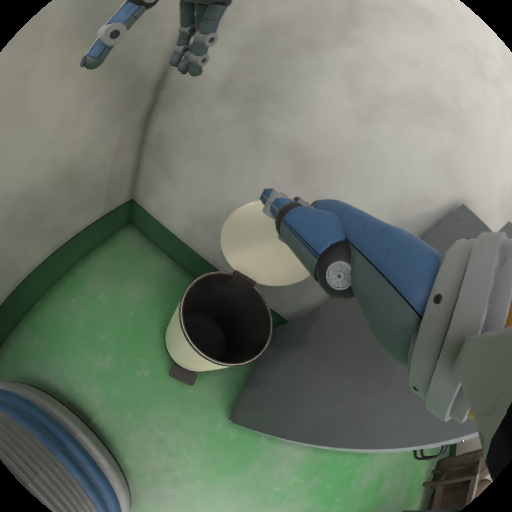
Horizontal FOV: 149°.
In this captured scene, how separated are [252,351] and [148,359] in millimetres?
391

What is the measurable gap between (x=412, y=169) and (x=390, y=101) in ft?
0.525

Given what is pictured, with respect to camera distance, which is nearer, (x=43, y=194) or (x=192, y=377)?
(x=43, y=194)

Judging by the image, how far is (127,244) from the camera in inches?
29.49

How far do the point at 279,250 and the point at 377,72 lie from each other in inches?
18.82

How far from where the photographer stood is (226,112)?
399mm

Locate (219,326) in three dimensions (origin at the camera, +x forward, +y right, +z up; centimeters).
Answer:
(75.4, -14.8, -28.5)

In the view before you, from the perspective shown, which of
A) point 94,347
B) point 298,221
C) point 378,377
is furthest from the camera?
point 94,347

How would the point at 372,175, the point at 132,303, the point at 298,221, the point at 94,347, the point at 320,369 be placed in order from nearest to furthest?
the point at 298,221 < the point at 372,175 < the point at 320,369 < the point at 94,347 < the point at 132,303

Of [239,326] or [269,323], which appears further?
[239,326]

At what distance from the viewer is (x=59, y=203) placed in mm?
353

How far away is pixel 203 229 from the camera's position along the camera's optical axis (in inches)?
26.11

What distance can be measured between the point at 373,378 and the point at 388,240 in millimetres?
345

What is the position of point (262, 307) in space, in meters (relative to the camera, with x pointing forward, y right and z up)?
(0.546, 0.018, -0.146)

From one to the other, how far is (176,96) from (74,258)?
2.231 ft

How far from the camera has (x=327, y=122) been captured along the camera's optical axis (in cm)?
34.0

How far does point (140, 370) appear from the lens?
0.519 metres

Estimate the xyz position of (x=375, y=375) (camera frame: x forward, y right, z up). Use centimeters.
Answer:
(27.7, 22.6, -22.6)

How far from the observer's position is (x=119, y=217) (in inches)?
27.43

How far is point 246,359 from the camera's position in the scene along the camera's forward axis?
449mm

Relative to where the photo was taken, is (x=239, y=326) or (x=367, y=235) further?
(x=239, y=326)

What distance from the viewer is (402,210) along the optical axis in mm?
380

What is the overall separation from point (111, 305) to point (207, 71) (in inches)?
32.10
